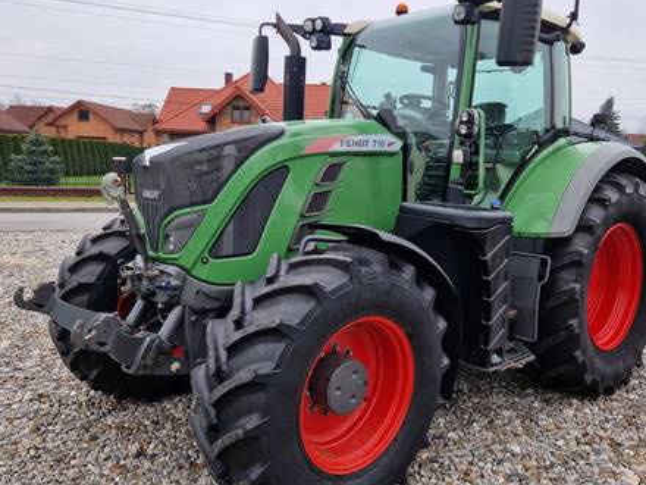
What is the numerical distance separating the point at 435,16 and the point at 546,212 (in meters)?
1.32

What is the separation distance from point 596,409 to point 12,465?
3.21 meters

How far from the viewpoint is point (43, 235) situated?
1133 cm

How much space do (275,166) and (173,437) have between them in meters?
1.53

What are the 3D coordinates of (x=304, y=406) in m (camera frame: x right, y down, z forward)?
(-0.07, 0.67, 2.53)

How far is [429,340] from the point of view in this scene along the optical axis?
2.67 m

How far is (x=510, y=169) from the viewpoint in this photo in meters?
3.75

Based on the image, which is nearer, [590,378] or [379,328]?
[379,328]

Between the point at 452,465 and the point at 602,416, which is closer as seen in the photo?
the point at 452,465

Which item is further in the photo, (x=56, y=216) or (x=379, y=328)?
(x=56, y=216)

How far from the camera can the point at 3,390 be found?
3968 millimetres

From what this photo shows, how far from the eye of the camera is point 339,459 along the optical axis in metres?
2.64

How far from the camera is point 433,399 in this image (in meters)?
2.72

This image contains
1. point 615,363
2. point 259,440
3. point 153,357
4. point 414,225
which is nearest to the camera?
point 259,440

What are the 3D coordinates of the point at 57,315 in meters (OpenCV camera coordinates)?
(-1.27, 0.35, 2.99)

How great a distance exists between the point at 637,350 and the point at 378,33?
274cm

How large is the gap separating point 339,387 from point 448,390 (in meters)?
0.65

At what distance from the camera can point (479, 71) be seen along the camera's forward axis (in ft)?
11.3

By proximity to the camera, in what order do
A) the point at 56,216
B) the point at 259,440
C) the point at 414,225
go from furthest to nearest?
1. the point at 56,216
2. the point at 414,225
3. the point at 259,440

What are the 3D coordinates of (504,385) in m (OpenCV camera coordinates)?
(1.19, 0.94, 3.97)

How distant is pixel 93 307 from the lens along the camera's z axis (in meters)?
3.43

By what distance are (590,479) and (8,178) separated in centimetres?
2433

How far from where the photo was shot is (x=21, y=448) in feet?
10.5
